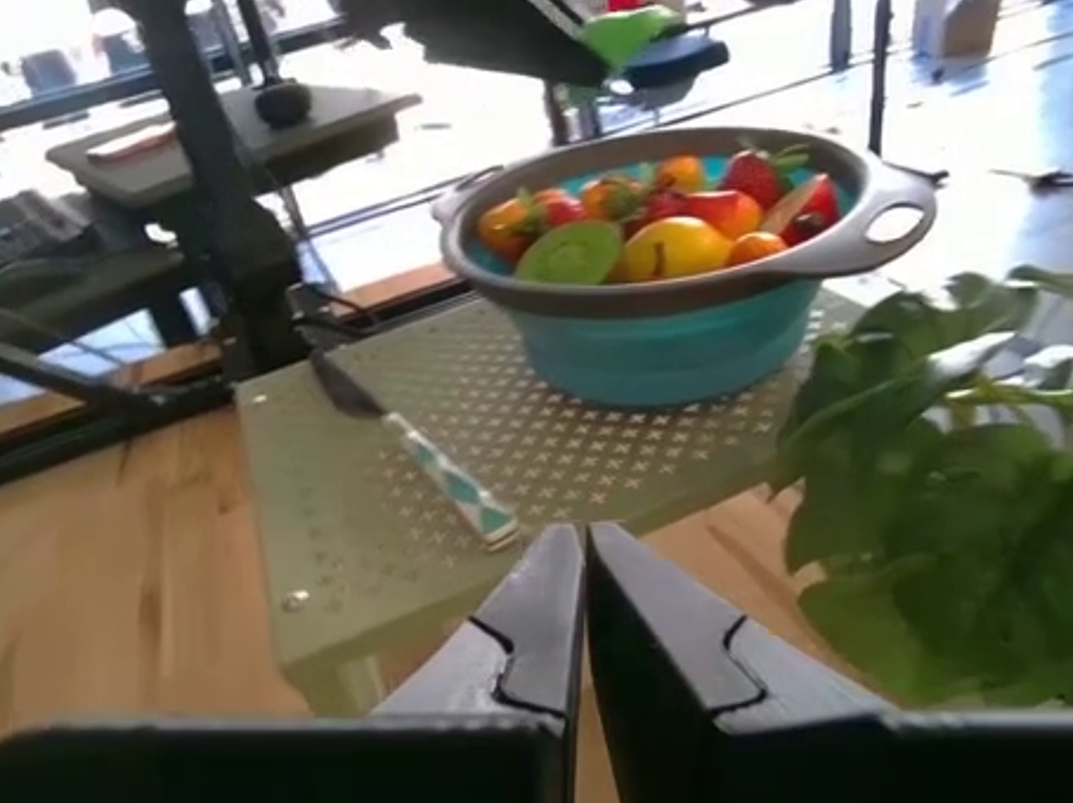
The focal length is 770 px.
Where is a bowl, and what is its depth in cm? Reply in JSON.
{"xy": [670, 343], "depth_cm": 30.3}
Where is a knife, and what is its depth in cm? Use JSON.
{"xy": [490, 516], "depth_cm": 30.0}
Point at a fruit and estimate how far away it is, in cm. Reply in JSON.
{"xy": [575, 253], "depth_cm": 31.8}
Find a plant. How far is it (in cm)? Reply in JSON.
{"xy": [1019, 591], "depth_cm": 20.8}
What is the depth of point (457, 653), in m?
0.067
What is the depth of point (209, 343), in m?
0.868
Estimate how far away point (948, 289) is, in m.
0.263
